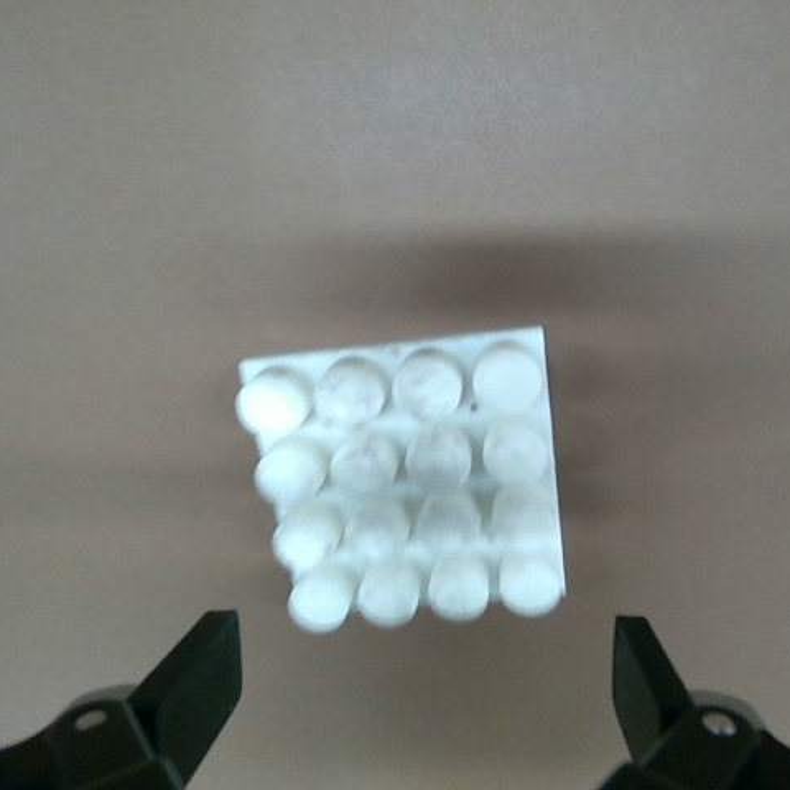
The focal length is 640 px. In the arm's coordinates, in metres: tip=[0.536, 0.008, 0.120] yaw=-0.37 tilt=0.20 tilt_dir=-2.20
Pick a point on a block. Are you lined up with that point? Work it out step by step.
Block: at (407, 478)
Where the gripper would land: (459, 462)
Error right in the picture ~ -0.024 m
Error up in the picture ~ -0.010 m
Picture right, in the arm's axes = (cos(yaw), sin(yaw)) = (cos(-0.37), sin(-0.37)) = (0.932, -0.362)
Picture up, in the arm's axes = (-sin(yaw), cos(yaw)) = (0.362, 0.932)
Move = error right * picture right + error up * picture up = -0.024 * (0.932, -0.362) + (-0.010) * (0.362, 0.932) = (-0.026, -0.001) m
New position = tip + move = (0.536, 0.008) + (-0.026, -0.001) = (0.510, 0.007) m
Distance to move = sqrt((-0.026)**2 + (-0.001)**2) = 0.026 m
Lined up (within 0.02 m)? 0.026 >= 0.02, so no
